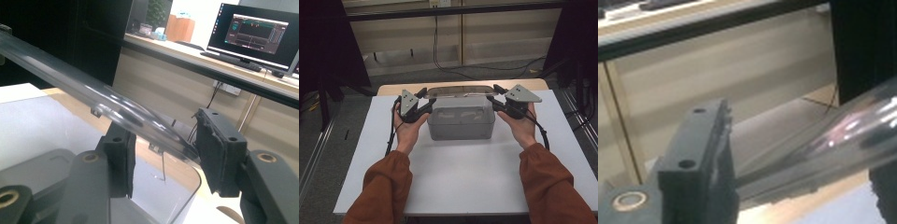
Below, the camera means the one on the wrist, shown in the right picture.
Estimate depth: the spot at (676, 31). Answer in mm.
1009 mm.
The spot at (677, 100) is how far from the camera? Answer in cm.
146.3 cm.
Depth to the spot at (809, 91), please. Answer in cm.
177.2 cm.
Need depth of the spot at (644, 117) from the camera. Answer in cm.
141.5 cm.
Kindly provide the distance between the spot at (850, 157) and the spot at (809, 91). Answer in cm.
171.4 cm.
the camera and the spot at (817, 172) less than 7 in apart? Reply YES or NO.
YES.
